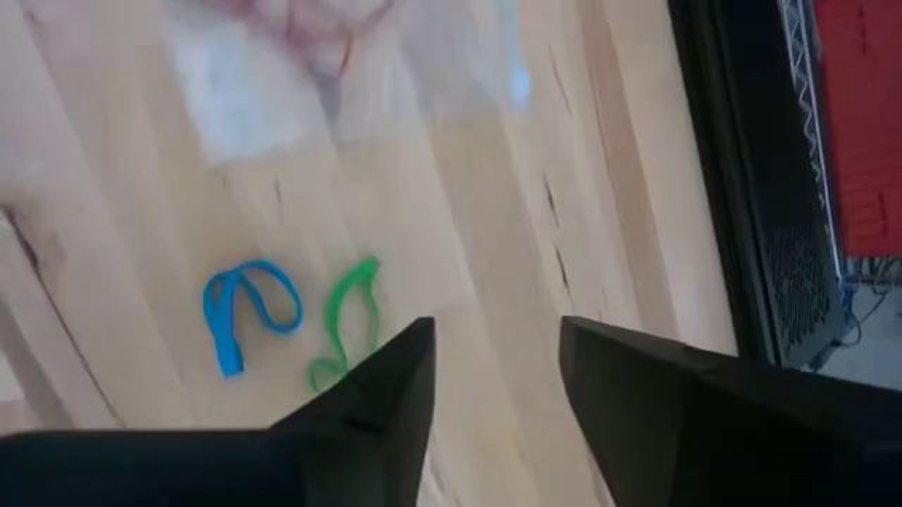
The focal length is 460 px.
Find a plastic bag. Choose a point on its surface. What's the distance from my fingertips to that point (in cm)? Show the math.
Where the fingertips would meet: at (497, 334), depth ≈ 10.9 cm
Plastic bag: at (305, 71), depth ≈ 19.4 cm
Ahead = object depth - fingertip depth = 19.4 - 10.9 = 8.5 cm
Right of the fingertips ≈ -7.4 cm
Down from the fingertips ≈ -9.8 cm
Total distance = sqrt(ahead^2 + right^2 + down^2) = sqrt(8.5^2 + (-7.4)^2 + (-9.8)^2) = 14.9 cm
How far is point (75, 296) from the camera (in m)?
0.162
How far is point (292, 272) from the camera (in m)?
0.194
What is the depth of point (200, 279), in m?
0.179
